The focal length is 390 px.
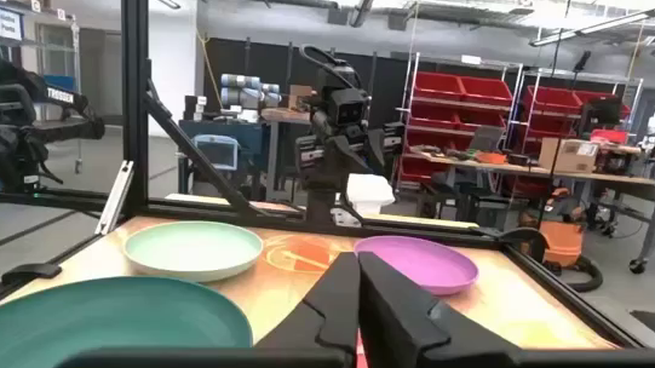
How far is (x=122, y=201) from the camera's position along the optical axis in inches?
27.02

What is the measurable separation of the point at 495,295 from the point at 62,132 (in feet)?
2.788

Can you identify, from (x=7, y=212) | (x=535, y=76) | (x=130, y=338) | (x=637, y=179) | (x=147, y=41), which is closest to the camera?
(x=130, y=338)

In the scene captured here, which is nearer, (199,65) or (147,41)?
(147,41)

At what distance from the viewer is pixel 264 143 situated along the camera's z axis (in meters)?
2.748

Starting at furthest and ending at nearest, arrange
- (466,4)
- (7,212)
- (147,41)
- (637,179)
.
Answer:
(466,4) > (637,179) > (7,212) > (147,41)

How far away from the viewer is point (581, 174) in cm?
293.7

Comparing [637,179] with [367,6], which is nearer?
[637,179]

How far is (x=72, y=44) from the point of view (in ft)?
12.537

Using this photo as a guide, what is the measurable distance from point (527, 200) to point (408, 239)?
2.837 metres

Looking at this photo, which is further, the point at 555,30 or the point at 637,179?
the point at 555,30

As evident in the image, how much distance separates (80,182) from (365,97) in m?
3.676

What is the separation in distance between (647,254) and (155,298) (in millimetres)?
3843

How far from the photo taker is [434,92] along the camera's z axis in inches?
153.63

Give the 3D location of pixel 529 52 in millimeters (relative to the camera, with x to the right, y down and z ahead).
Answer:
(2464, -1599, 4896)

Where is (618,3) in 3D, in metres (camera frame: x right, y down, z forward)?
(3.168, -1.971, 4.421)

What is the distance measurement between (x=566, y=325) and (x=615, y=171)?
3.575 meters

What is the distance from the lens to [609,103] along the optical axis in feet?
12.294

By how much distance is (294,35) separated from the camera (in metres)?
4.822

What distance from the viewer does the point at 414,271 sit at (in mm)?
616

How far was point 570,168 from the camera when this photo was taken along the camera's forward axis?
115.96 inches

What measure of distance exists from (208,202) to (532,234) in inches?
25.55

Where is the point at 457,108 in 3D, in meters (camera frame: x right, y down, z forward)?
(1.276, -0.743, 3.940)
